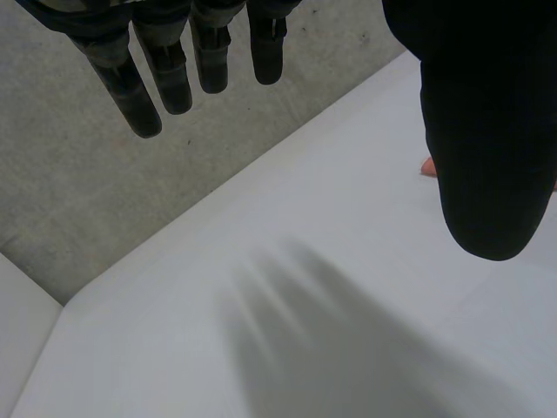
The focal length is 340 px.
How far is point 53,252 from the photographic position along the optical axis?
1.950 feet

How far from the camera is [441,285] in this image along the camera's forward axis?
18.7 centimetres

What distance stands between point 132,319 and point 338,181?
0.906 feet

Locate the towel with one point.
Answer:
[426,165]

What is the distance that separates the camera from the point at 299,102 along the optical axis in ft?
2.261

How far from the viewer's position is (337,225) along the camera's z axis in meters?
0.300

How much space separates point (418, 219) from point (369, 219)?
4.4 centimetres

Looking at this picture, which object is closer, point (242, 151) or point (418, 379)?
point (418, 379)

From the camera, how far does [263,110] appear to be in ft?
2.190

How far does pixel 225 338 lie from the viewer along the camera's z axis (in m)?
0.256

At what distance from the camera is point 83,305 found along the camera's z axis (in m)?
0.532

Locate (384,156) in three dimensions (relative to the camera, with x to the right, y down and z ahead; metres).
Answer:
(0.111, -0.059, 0.360)

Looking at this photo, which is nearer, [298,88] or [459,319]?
[459,319]

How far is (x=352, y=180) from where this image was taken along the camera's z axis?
1.169 feet

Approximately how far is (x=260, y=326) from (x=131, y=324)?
0.657 feet

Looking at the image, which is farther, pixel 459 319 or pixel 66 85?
pixel 66 85

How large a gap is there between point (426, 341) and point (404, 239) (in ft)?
0.278

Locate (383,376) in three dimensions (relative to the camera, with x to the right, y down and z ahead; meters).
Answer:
(0.050, 0.079, 0.162)
